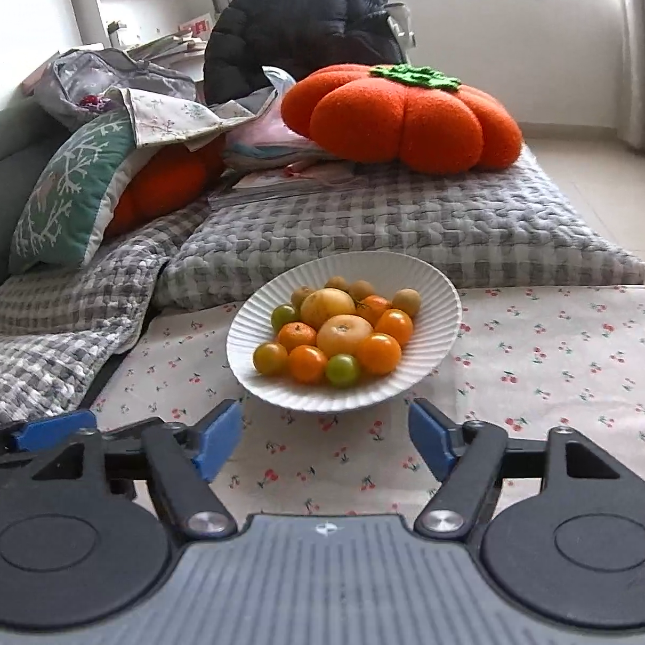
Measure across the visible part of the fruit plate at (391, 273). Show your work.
Real span: about 20.8 cm
Edge pixels: (227, 357), (461, 306)
Apparent span = sqrt((461 - 227)^2 + (357 - 306)^2) = 239 px
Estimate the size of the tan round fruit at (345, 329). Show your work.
Real span: about 4.4 cm
Edge pixels: (325, 355), (357, 315)
Apparent span = sqrt((357 - 325)^2 + (355 - 315)^2) = 51 px
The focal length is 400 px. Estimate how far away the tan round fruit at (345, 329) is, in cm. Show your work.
Distance = focal length * real span / apparent span = 400 * 4.4 / 51 = 34.5 cm
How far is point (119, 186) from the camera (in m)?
0.545
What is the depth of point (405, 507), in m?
0.242
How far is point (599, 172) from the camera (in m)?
1.449
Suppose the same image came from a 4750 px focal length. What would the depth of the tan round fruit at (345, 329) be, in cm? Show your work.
Distance = focal length * real span / apparent span = 4750 * 4.4 / 51 = 409.8 cm
